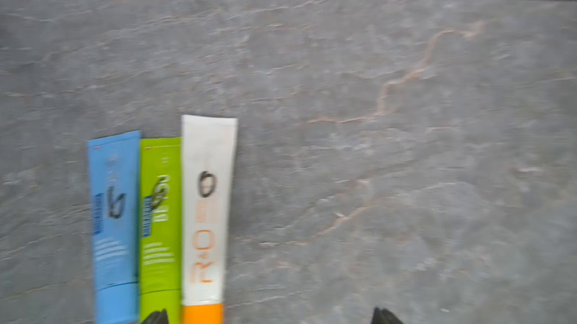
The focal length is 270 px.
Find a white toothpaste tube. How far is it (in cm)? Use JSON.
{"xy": [208, 146], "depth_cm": 24.2}
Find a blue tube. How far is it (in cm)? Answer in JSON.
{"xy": [114, 153], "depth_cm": 24.1}
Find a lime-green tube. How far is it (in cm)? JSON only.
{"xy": [160, 151], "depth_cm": 24.6}
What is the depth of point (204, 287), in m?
0.188
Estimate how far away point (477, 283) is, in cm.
22.7
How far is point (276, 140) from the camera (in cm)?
26.5
